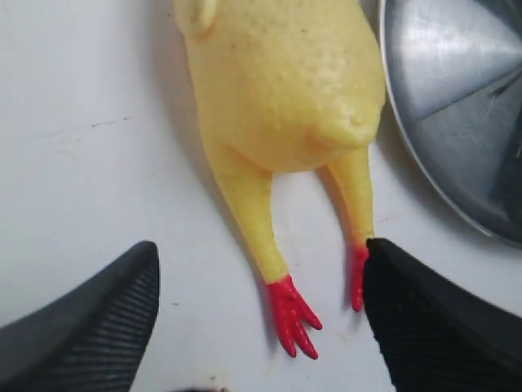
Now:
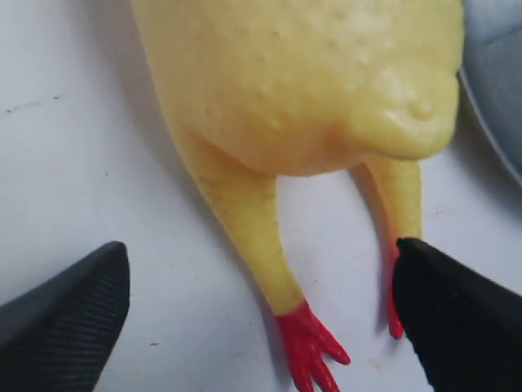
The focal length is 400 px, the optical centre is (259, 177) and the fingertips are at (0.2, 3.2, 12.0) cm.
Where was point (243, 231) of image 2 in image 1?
[248, 217]
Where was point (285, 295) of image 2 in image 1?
[274, 266]
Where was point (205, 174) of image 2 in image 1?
[226, 172]
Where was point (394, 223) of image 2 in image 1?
[354, 222]
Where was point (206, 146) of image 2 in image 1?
[230, 151]
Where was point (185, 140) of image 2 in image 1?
[215, 148]
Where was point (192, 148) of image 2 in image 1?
[219, 154]
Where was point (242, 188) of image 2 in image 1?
[250, 183]
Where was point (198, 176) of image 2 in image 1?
[219, 174]
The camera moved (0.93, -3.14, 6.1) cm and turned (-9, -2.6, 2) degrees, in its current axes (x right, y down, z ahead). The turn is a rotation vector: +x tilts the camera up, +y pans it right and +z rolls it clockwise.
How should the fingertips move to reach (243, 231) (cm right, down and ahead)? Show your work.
Same point in image 1: (248, 217)
Lens distortion: small
Without the rotation = (248, 217) rotated by (9, 2.6, -2) degrees = (266, 154)
Shift in y = 154 - 231 = -77 px
Pixels from centre = 154 - 177 = -23 px
Depth = (focal length * move down - pixels from centre * move ahead) / shift = (400 * (-3.14) - (-23) * 6.1) / (-77) = (-1256 - (-140.3)) / (-77) = -1115.7 / (-77) = 14.5 cm
Right of the camera = (x - centre x) * depth / focal length = (243 - 259) * 14.5 / 400 = -0.6 cm
Down from the camera = (y - centre y) * depth / focal length = (231 - 177) * 14.5 / 400 = 2.0 cm
From the fingertips = (right, down, depth) - fingertips = (-0.6, 2.0, 14.5) - (0.2, 3.2, 12.0) = (-0.8, -1.2, 2.5) cm
Between the fingers? no
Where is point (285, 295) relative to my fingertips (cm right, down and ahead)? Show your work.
Same point in image 1: (274, 266)
Lens distortion: small
Without the rotation = (274, 266) rotated by (9, 2.6, -2) degrees = (294, 201)
Shift in y = 201 - 295 = -94 px
Pixels from centre = 201 - 177 = 24 px
Depth = (focal length * move down - pixels from centre * move ahead) / shift = (400 * (-3.14) - 24 * 6.1) / (-94) = (-1256 - 146.4) / (-94) = -1402.4 / (-94) = 14.9 cm
Right of the camera = (x - centre x) * depth / focal length = (285 - 259) * 14.9 / 400 = 1.0 cm
Down from the camera = (y - centre y) * depth / focal length = (295 - 177) * 14.9 / 400 = 4.4 cm
From the fingertips = (right, down, depth) - fingertips = (1.0, 4.4, 14.9) - (0.2, 3.2, 12.0) = (0.8, 1.2, 2.9) cm
Between the fingers? no
